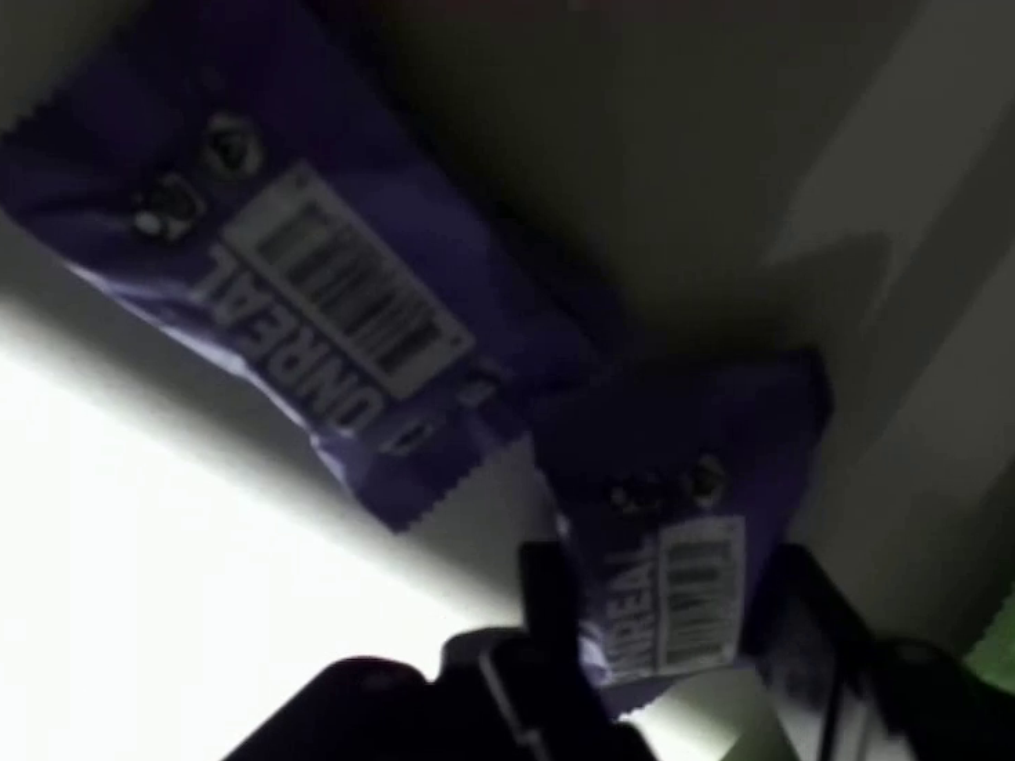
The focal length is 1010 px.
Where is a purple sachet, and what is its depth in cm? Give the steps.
Position in the image: (220, 177)
Opposite edges: (194, 347), (417, 149)
Apparent size = sqrt((417 - 194)**2 + (347 - 149)**2) = 298 px
Real size ~ 3.6 cm
Depth = focal length * real size / apparent size = 1010 * 3.6 / 298 = 12.2 cm
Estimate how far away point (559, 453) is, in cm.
13.6
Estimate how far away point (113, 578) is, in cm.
15.9
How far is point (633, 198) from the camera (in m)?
0.140
